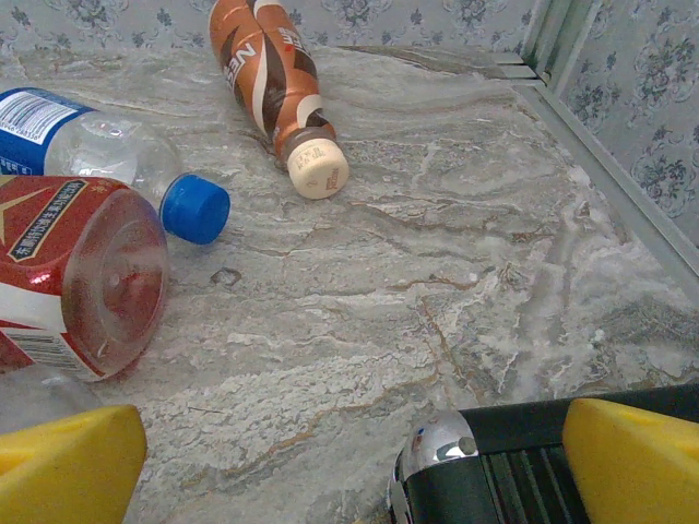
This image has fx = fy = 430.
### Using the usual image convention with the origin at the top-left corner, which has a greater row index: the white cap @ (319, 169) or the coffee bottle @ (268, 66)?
the white cap

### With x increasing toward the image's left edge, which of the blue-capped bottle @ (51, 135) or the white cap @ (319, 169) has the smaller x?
the white cap

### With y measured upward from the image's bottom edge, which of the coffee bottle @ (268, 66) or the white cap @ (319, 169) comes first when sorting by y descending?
the coffee bottle

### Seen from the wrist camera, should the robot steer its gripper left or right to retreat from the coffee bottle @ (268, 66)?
right

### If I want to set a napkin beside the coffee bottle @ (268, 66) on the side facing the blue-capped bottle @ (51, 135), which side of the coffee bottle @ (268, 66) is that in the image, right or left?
left

